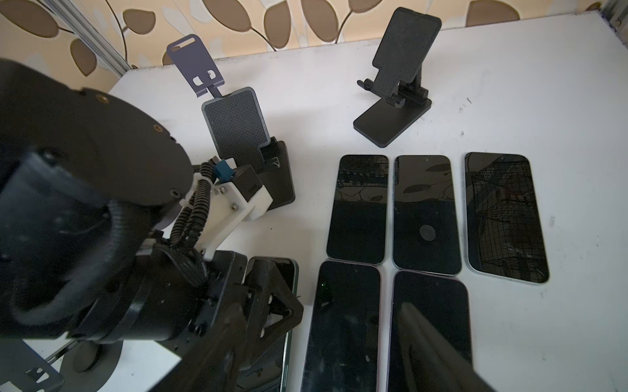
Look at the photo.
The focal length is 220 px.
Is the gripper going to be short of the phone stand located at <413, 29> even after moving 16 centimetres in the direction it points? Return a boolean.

true

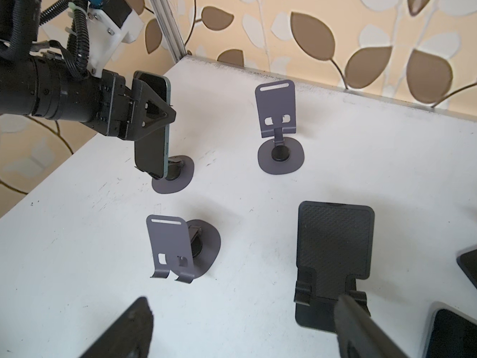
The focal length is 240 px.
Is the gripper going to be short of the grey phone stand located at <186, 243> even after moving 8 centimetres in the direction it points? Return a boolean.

true

